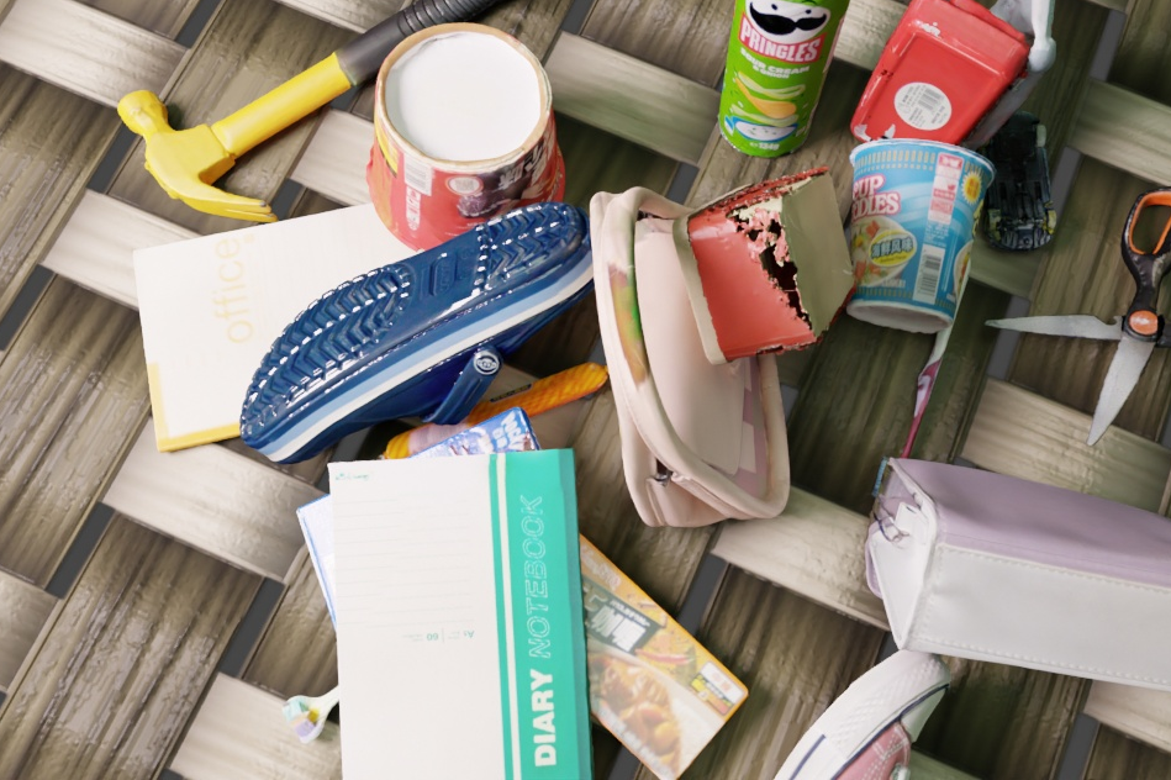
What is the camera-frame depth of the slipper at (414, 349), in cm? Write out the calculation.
Edges: (239, 422), (592, 272)
True size across the view ≈ 24.2 cm
Size in pixels = √((592 - 239)² + (422 - 272)²) = 384 px
Focal length ≈ 1130 px
Distance from the camera = focal length · true size / size in pixels = 1130 · 24.2 / 384 = 71.2 cm
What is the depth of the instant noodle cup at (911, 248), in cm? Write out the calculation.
Edges: (919, 140), (919, 332)
True size across the view ≈ 12.9 cm
Size in pixels = 332 - 140 = 192 px
Distance from the camera = focal length · true size / size in pixels = 1130 · 12.9 / 192 = 75.9 cm
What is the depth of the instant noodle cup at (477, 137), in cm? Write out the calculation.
Edges: (447, 23), (447, 241)
True size across the view ≈ 14.4 cm
Size in pixels = 241 - 23 = 218 px
Distance from the camera = focal length · true size / size in pixels = 1130 · 14.4 / 218 = 74.6 cm
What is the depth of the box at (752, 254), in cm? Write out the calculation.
Edges: (746, 186), (789, 350)
True size across the view ≈ 9.9 cm
Size in pixels = √((789 - 746)² + (350 - 186)²) = 170 px
Distance from the camera = focal length · true size / size in pixels = 1130 · 9.9 / 170 = 65.8 cm
